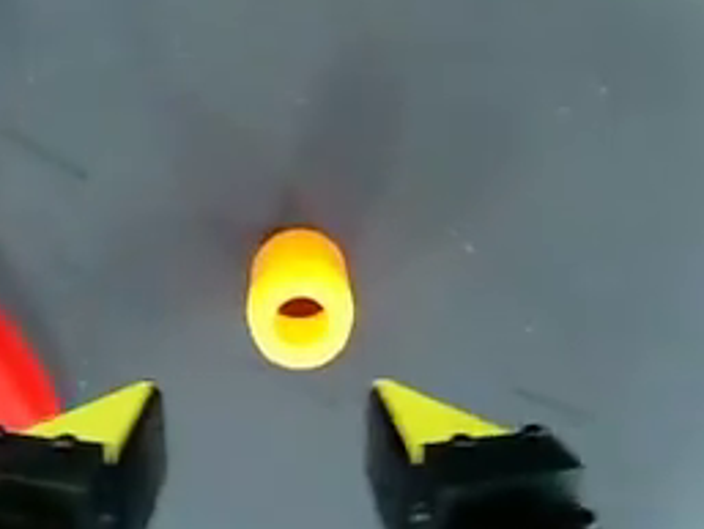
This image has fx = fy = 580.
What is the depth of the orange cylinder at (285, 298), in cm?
16.6
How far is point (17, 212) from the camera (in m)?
0.21
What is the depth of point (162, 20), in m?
0.20
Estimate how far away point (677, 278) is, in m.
0.20
